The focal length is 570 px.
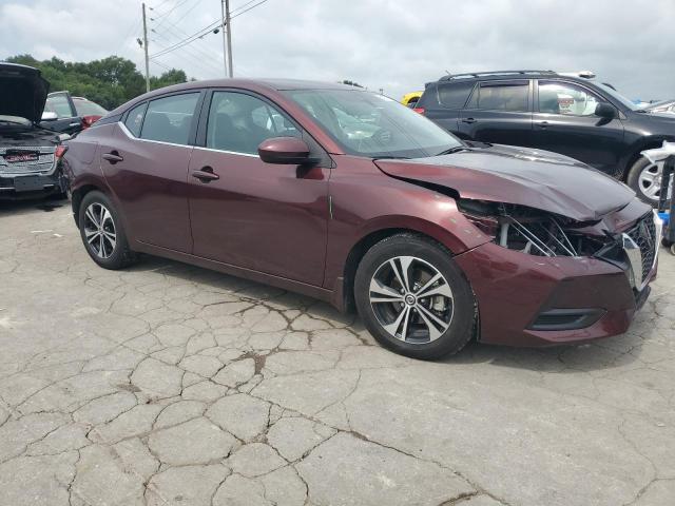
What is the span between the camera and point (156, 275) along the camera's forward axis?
497 centimetres

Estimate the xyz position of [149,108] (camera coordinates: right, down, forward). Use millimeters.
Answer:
(-1545, -1190, 4691)

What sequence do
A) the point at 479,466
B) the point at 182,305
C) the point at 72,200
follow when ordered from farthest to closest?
the point at 72,200, the point at 182,305, the point at 479,466

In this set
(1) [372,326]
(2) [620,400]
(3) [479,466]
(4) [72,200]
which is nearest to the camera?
(3) [479,466]

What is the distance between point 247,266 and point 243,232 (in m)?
0.24

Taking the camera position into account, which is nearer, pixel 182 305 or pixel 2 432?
pixel 2 432

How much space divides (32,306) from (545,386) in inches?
143

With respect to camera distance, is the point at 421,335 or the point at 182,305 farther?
the point at 182,305

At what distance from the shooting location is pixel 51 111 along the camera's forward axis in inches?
432

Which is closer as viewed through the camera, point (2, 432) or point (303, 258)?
point (2, 432)

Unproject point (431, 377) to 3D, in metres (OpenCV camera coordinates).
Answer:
(0.51, 0.68, 3.09)

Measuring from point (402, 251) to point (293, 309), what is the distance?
3.96ft

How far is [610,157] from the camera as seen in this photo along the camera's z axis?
7141 mm

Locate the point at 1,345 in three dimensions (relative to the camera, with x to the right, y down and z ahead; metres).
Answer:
(-2.12, 0.58, 3.60)

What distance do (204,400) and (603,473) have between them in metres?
1.86

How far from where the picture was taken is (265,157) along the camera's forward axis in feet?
11.3

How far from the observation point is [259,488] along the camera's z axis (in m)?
2.25

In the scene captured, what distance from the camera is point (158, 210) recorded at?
442 centimetres

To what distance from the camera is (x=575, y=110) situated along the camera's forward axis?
7.42 meters

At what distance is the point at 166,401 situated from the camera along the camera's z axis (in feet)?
9.51

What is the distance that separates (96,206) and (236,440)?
3233 millimetres

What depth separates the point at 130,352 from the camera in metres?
3.46

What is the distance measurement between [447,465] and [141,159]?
3346mm
